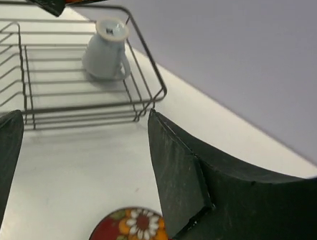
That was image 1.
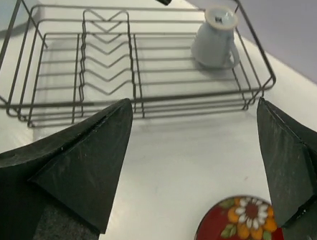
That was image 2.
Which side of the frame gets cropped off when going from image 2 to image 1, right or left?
left
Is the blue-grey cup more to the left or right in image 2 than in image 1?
right
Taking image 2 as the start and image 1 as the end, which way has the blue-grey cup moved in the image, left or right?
left
